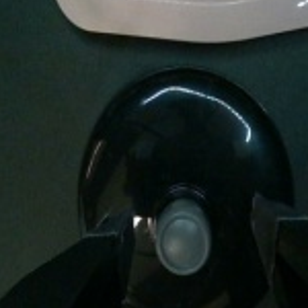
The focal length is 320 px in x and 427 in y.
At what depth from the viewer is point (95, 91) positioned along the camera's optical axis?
0.178m

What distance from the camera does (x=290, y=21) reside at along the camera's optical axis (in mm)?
148

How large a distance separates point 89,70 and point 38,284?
0.356 feet

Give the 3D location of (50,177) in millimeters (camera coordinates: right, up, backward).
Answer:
(-59, -10, -190)

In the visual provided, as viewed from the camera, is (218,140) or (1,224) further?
(1,224)

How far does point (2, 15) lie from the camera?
17.8cm

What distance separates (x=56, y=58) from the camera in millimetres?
178

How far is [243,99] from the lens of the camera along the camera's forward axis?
0.525ft

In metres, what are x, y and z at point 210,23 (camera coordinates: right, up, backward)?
(0.027, 0.046, -0.153)

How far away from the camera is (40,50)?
0.586ft

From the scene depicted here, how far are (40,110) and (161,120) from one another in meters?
0.071

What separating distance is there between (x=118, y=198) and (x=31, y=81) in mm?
68

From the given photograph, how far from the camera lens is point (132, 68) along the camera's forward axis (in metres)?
0.173

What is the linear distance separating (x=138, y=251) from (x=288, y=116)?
9.6 centimetres

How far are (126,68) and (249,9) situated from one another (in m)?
0.066

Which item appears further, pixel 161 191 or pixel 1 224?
pixel 1 224

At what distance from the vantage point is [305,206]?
17.3cm

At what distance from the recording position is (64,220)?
193 mm

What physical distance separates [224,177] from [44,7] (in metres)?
0.114

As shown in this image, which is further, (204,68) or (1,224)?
(1,224)

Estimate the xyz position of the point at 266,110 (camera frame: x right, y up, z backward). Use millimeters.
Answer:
(59, 17, -167)
